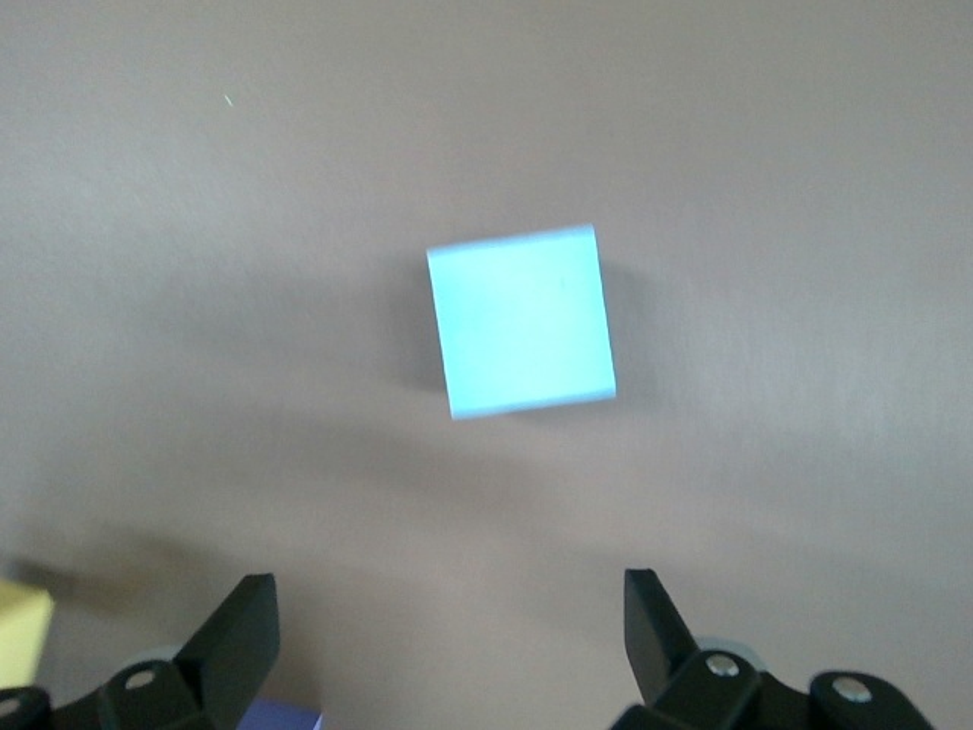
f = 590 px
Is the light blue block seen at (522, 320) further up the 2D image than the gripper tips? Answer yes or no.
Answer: Yes
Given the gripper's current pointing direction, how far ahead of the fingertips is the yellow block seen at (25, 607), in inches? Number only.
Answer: 4.2
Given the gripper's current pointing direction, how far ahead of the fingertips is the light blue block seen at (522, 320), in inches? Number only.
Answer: 2.2
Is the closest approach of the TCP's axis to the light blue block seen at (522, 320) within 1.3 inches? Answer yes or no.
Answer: No
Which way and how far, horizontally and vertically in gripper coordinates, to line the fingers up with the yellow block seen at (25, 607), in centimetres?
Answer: 20.8 left; 6.7 down
